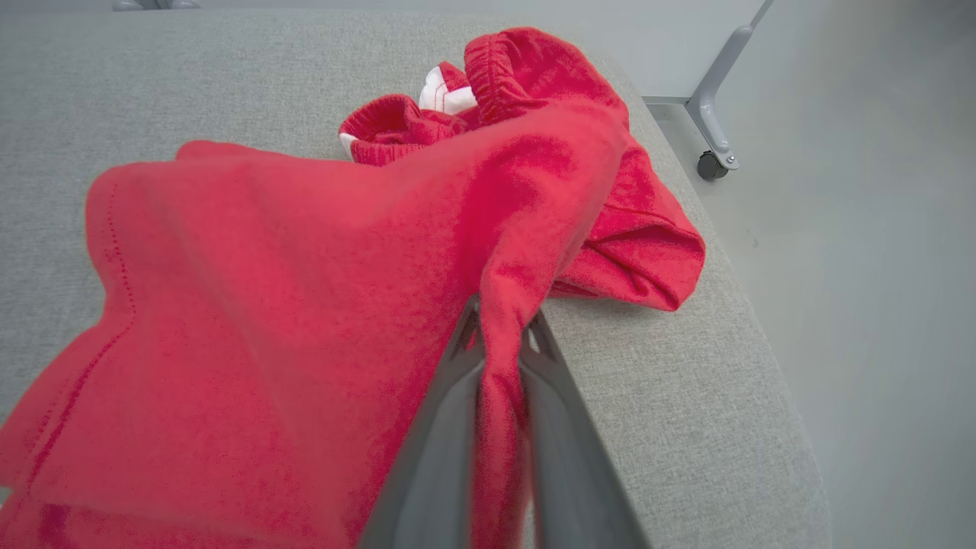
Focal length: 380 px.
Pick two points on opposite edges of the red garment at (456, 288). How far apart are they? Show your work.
Real span ~ 25.9 cm
Edges: (105, 289), (692, 288)
Apparent span = sqrt((692 - 105)**2 + (289 - 288)**2) = 587 px
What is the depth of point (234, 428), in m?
0.132
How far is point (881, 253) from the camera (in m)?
0.829
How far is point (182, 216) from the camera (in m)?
0.136
